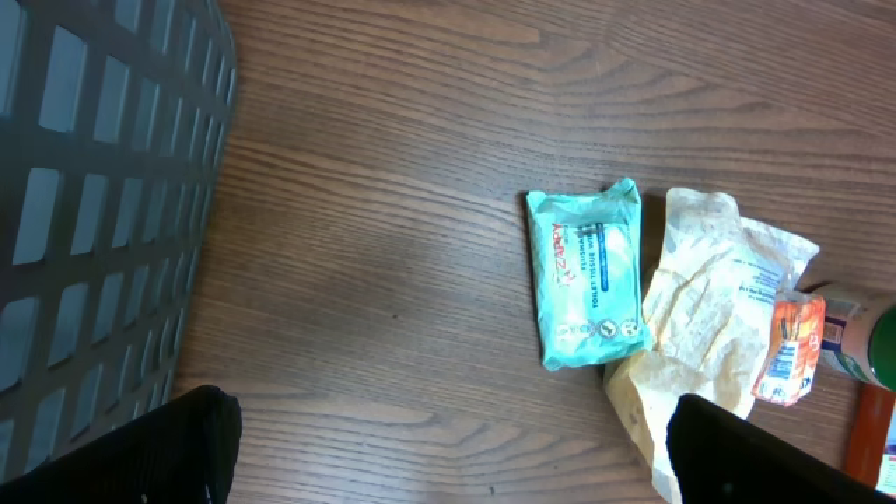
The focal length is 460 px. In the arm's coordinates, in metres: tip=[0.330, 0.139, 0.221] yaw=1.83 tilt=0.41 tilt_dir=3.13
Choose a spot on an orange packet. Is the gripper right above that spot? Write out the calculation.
Orange packet: pixel (786, 378)
Going straight down, the gripper lands at: (411, 279)
Offset right in the image: about 0.255 m
Offset up in the image: about -0.064 m
Image right, in the arm's axes = (cos(yaw), sin(yaw)) = (cos(1.83), sin(1.83)) = (-0.256, 0.967)
Image up, in the arm's axes = (-sin(yaw), cos(yaw)) = (-0.967, -0.256)
Move = offset right * image right + offset up * image up = 0.255 * (-0.256, 0.967) + (-0.064) * (-0.967, -0.256) = (-0.003, 0.263) m
New position = tip + move = (0.330, 0.139) + (-0.003, 0.263) = (0.327, 0.402) m
Distance to move = sqrt((-0.003)^2 + 0.263^2) = 0.263 m
Lined up (within 0.02 m)? 0.263 >= 0.02, so no
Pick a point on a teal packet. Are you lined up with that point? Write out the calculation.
Teal packet: pixel (583, 226)
Going straight down, the gripper lands at: (411, 279)
Offset right in the image: about 0.113 m
Offset up in the image: about 0.039 m
Image right, in the arm's axes = (cos(yaw), sin(yaw)) = (cos(1.83), sin(1.83)) = (-0.256, 0.967)
Image up, in the arm's axes = (-sin(yaw), cos(yaw)) = (-0.967, -0.256)
Move = offset right * image right + offset up * image up = 0.113 * (-0.256, 0.967) + 0.039 * (-0.967, -0.256) = (-0.067, 0.099) m
New position = tip + move = (0.330, 0.139) + (-0.067, 0.099) = (0.263, 0.238) m
Distance to move = sqrt((-0.067)^2 + 0.099^2) = 0.120 m
Lined up (within 0.02 m)? 0.120 >= 0.02, so no
